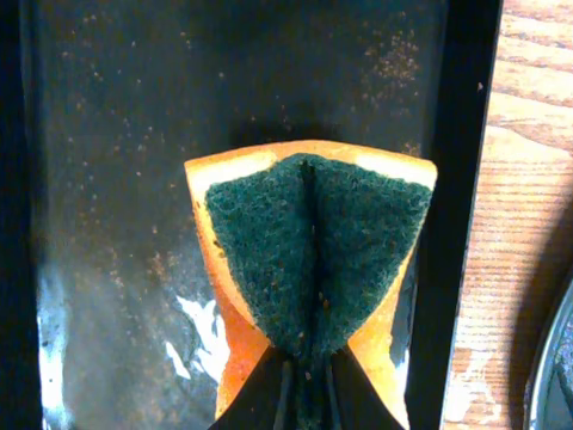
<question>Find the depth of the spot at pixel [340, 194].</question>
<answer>about 9 centimetres</answer>
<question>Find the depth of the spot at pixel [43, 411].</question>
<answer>about 20 centimetres</answer>
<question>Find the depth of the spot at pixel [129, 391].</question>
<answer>about 19 centimetres</answer>
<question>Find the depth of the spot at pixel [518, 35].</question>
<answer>about 16 centimetres</answer>
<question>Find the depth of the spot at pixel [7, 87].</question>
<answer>about 16 centimetres</answer>
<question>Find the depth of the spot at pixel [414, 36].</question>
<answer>about 16 centimetres</answer>
